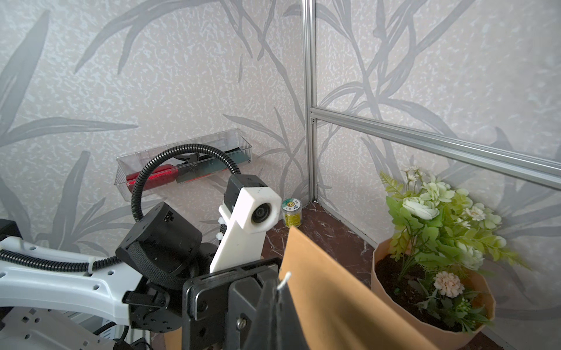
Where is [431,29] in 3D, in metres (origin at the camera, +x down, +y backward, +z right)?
(-0.278, -0.400, 0.319)

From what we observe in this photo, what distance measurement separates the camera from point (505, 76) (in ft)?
1.10

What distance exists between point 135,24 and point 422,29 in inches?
25.18

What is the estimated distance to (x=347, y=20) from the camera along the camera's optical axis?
0.54m

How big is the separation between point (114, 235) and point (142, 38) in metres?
0.53

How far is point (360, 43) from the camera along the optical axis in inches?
21.08

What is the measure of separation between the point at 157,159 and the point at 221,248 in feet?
0.40

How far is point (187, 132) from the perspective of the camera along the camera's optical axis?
60.4 cm

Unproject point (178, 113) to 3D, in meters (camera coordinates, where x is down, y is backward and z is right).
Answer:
(-0.169, -0.574, -0.278)

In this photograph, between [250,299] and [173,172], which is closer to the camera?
[250,299]

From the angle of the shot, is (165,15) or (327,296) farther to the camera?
(165,15)

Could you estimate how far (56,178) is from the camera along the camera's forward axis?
497mm

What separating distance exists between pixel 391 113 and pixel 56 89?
0.80 metres

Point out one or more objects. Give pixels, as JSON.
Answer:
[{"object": "thin white closure string", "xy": [285, 278]}]

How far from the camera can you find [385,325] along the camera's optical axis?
0.276 ft

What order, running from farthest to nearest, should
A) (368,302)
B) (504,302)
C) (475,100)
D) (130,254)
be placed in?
(504,302)
(475,100)
(130,254)
(368,302)

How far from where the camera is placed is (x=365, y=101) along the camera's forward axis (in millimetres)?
579

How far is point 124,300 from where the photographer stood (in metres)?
0.22
